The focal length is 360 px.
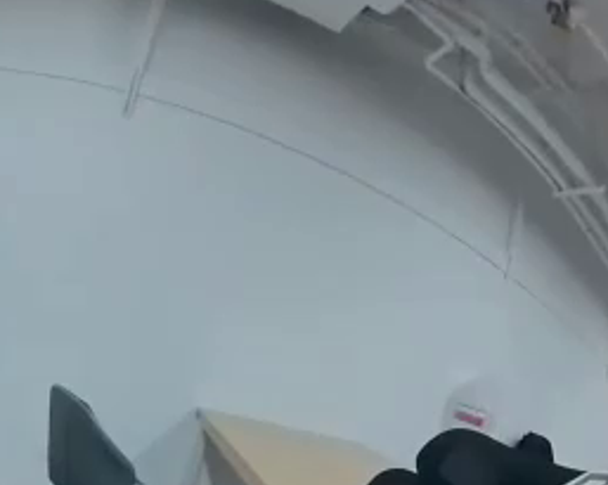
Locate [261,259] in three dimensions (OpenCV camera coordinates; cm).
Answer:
(-19.9, 7.5, 176.8)

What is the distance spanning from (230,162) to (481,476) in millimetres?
1606

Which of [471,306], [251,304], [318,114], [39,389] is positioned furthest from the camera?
[471,306]

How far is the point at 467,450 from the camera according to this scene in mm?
639

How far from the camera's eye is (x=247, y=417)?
1579 millimetres

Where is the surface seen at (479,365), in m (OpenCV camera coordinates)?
(1.250, 0.750, 2.442)

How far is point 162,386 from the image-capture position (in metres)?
1.41

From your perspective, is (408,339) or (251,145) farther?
(408,339)

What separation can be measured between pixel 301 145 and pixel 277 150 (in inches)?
5.59

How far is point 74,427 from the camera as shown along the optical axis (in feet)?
2.39

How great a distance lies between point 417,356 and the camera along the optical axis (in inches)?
85.10

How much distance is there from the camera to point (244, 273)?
5.619 feet

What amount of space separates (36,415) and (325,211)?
5.703 feet

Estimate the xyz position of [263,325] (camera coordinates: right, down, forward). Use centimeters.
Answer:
(-18.2, 38.8, 170.9)

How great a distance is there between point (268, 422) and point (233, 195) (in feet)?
3.69

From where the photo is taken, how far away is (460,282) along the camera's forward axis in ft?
7.96

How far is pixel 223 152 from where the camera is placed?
5.874 feet

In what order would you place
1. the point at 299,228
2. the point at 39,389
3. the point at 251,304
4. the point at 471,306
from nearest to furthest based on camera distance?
the point at 39,389 → the point at 251,304 → the point at 299,228 → the point at 471,306

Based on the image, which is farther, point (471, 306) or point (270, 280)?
point (471, 306)

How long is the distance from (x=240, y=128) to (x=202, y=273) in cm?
75.6

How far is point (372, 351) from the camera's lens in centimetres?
199.9

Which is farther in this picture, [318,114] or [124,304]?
[318,114]

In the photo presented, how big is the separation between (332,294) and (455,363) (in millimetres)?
1055
